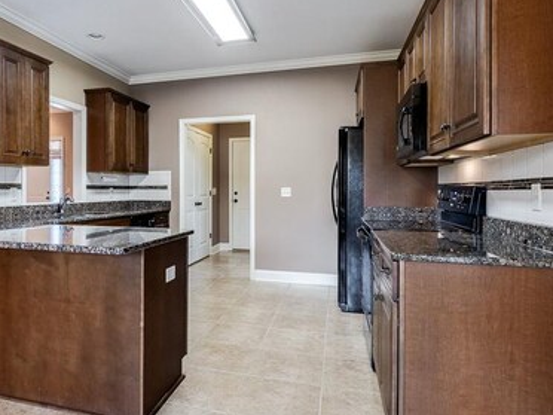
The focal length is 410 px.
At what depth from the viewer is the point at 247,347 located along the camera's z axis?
125 inches

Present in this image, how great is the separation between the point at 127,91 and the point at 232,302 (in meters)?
3.42

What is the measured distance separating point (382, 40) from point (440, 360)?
3688mm

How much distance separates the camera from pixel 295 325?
3.74 m

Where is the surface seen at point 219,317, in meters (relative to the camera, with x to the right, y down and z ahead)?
(-0.57, 1.03, 3.83)

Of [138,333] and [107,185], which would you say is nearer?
[138,333]

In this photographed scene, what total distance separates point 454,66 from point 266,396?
204 cm

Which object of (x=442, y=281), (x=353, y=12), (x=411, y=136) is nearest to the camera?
(x=442, y=281)

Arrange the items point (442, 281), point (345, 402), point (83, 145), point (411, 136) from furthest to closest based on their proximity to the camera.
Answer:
point (83, 145) > point (411, 136) > point (345, 402) > point (442, 281)

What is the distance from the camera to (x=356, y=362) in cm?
304

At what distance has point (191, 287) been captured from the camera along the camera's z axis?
4.84 m

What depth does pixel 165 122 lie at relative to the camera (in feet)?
18.5

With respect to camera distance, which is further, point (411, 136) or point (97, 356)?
point (411, 136)

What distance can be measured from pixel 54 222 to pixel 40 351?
6.84 ft

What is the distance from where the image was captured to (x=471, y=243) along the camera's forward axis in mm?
2495

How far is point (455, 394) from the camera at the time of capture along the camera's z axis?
5.94 feet

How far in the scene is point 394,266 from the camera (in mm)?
1892

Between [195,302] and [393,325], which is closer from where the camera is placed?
[393,325]

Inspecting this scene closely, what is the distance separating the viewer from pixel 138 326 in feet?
6.45

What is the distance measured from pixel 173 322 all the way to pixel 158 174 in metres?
3.73

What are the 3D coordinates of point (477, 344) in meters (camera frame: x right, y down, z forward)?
(0.76, 0.53, 1.80)

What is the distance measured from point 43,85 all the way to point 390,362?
349 centimetres

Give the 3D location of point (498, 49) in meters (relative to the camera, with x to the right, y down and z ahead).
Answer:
(0.84, -0.62, 1.75)
